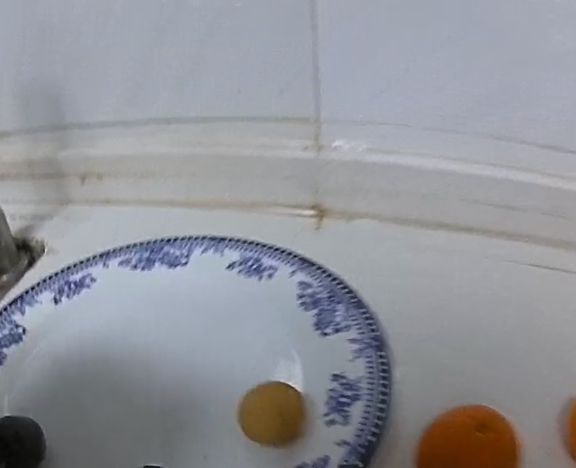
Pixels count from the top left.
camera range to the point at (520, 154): 0.312m.
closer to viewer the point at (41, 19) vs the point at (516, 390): The point at (516, 390).
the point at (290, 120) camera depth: 0.344m.
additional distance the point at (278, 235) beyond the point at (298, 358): 0.104m.
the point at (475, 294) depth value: 0.280m.
